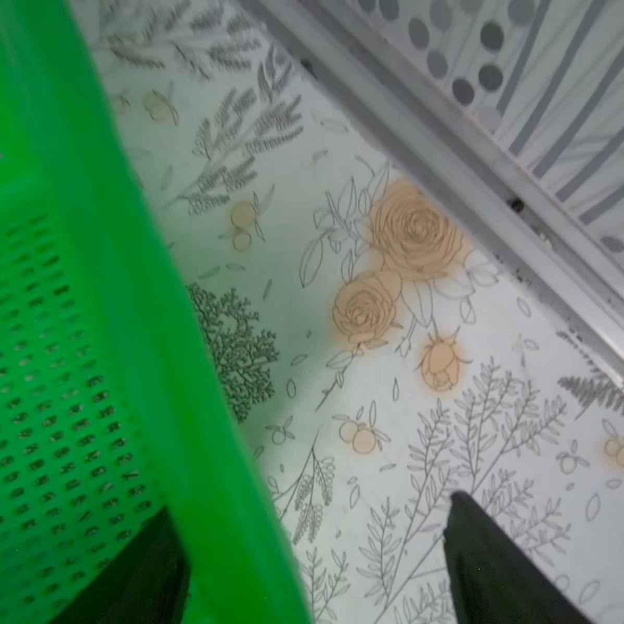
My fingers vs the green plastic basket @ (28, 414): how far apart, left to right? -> 4.8 inches left
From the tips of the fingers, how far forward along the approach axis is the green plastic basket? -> 1.9 inches
